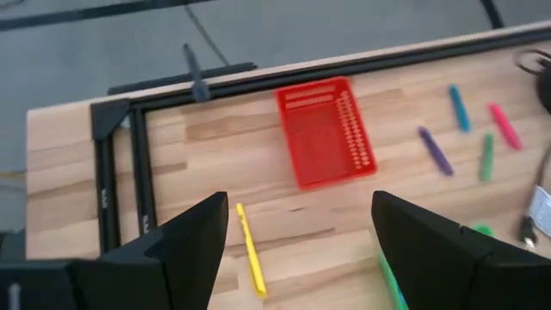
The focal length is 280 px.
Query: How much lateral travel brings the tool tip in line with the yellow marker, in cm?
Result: 4.9 centimeters to the left
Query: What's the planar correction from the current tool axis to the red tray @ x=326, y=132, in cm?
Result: 6.9 centimeters to the right; 6.2 centimeters down
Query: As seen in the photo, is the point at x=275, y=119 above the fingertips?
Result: yes
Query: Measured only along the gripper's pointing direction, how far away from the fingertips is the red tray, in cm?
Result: roughly 34.8 centimeters
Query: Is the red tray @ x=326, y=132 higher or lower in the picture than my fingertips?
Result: higher
